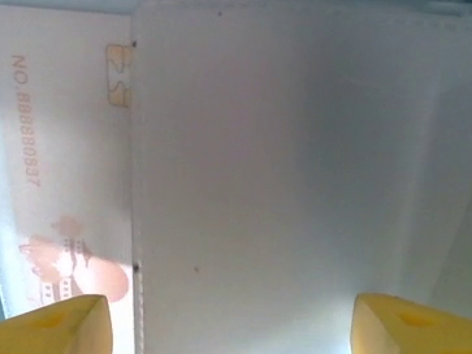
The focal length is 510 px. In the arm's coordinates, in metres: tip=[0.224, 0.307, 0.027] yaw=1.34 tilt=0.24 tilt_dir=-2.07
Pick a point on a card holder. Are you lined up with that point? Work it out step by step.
Card holder: pixel (238, 145)
Going straight down, the gripper lands at: (244, 279)
Gap right in the picture ≈ -0.001 m
Gap up in the picture ≈ 0.030 m
Picture right, in the arm's axes = (cos(yaw), sin(yaw)) = (cos(1.34), sin(1.34)) = (0.229, 0.973)
Picture up, in the arm's axes = (-sin(yaw), cos(yaw)) = (-0.973, 0.229)
Move = gap right × picture right + gap up × picture up = -0.001 × (0.229, 0.973) + 0.030 × (-0.973, 0.229) = (-0.029, 0.006) m
Target = tip + move = (0.224, 0.307) + (-0.029, 0.006) = (0.195, 0.313) m
Distance to move = √((-0.029)² + 0.006²) = 0.030 m
Lined up (within 0.02 m)? 0.030 ≥ 0.02, so no
